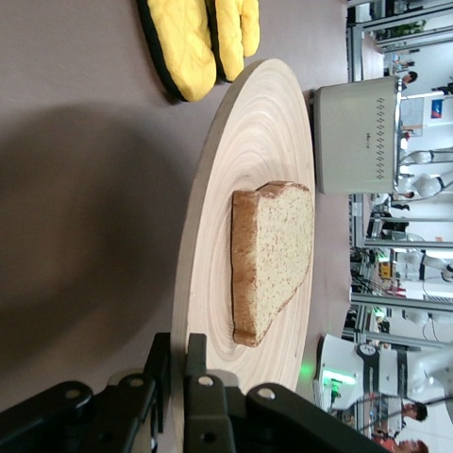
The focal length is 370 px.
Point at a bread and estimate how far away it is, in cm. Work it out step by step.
Pixel: (273, 216)
Edges: (272, 182), (272, 319)
Size in the image = 319 − 182 = 137 px
True size ≈ 9.6 cm
Distance = focal length × true size ÷ size in the image = 370 × 9.6 ÷ 137 = 25.9 cm
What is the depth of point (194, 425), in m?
0.090
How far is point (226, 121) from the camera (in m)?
0.167
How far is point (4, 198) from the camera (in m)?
0.189
